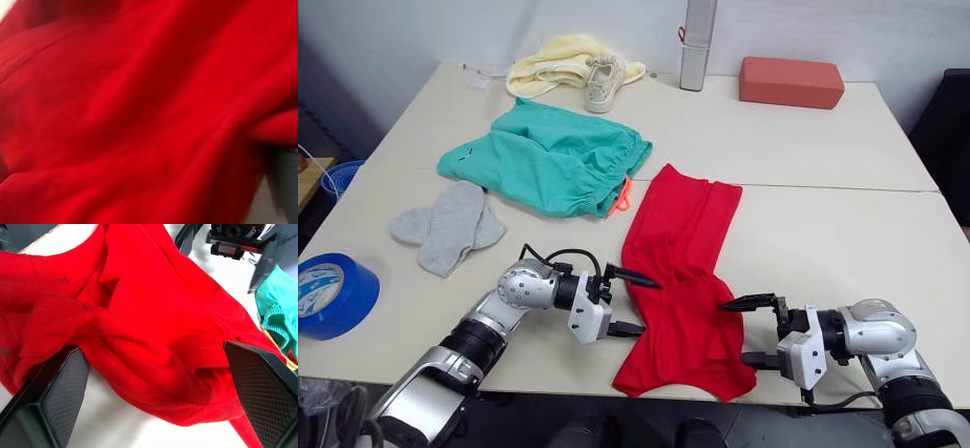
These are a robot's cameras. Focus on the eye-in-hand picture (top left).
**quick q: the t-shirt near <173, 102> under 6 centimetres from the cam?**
No

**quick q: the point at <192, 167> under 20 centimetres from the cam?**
Yes

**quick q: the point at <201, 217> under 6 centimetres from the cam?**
No

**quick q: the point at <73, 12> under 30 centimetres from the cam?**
Yes

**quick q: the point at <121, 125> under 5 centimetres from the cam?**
No

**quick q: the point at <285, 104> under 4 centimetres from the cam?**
No

